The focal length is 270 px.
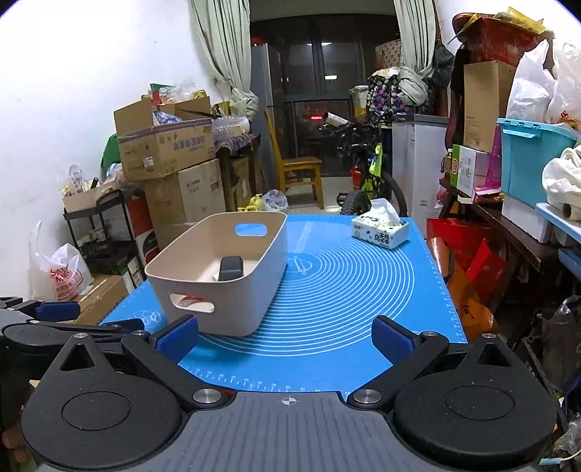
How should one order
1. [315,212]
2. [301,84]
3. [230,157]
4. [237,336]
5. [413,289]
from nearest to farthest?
1. [237,336]
2. [413,289]
3. [230,157]
4. [315,212]
5. [301,84]

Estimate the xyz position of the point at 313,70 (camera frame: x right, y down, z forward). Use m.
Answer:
(0.310, -2.326, 2.826)

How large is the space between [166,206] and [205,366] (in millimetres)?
1075

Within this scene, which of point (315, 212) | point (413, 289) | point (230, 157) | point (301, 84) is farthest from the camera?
point (301, 84)

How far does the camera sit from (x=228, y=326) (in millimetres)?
411

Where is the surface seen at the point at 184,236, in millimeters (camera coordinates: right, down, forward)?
(-219, -41, 545)

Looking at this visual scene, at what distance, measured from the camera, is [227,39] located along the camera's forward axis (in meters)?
1.70

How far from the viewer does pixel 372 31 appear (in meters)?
2.42

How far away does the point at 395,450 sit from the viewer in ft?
0.13

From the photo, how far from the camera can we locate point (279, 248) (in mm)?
518

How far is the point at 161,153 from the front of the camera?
1.03 meters

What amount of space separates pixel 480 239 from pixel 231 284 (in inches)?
46.97

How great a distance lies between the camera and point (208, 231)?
25.04 inches

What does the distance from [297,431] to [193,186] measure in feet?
4.48

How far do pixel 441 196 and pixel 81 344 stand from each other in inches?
66.82

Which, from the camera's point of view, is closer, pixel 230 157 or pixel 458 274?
pixel 458 274

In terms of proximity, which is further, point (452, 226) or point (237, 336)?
point (452, 226)

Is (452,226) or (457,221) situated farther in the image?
(457,221)

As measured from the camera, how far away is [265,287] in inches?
17.71

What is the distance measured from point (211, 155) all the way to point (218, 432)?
153.9 centimetres

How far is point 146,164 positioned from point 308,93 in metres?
2.68

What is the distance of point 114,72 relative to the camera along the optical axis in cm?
125.8

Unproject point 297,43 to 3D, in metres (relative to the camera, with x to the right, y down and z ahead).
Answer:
(0.116, -2.695, 2.675)
